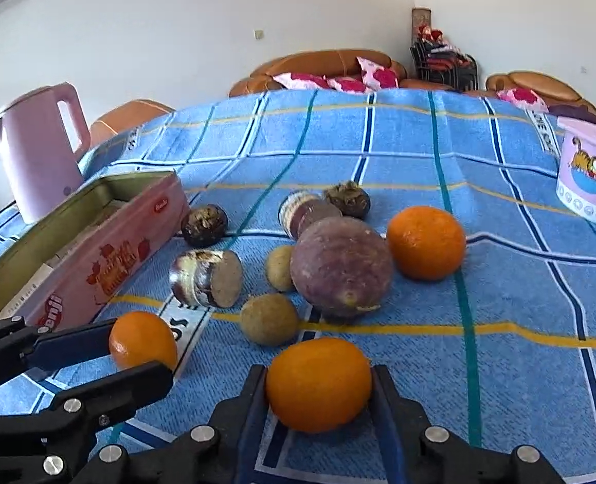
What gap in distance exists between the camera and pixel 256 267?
201 mm

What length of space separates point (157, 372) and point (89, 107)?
7.875ft

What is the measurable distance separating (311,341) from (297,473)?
0.05 metres

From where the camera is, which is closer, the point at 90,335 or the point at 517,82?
the point at 90,335

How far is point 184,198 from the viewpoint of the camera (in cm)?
26.3

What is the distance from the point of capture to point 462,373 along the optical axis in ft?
0.38

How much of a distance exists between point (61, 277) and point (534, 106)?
345.1 centimetres

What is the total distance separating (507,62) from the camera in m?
2.73

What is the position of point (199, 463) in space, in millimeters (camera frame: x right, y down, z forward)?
(-25, 53, 61)

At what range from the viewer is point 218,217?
0.23 metres

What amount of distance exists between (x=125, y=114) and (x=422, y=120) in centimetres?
128.0

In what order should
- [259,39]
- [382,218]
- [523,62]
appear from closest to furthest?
1. [382,218]
2. [259,39]
3. [523,62]

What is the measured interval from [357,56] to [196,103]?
164.5 cm

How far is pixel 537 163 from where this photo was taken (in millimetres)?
279

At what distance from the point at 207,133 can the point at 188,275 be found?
321mm

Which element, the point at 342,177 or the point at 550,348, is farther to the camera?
the point at 342,177

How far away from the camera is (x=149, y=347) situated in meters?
0.12

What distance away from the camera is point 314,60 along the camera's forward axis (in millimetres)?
2515

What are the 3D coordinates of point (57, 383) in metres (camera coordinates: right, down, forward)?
(-0.150, 0.078, 0.137)

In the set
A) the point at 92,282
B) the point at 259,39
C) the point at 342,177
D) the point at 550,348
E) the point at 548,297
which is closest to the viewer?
the point at 550,348

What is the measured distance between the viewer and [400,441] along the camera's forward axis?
67mm

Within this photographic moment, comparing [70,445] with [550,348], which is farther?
[550,348]

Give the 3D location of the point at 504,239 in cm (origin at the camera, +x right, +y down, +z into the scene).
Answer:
(14.3, -0.7, 18.7)
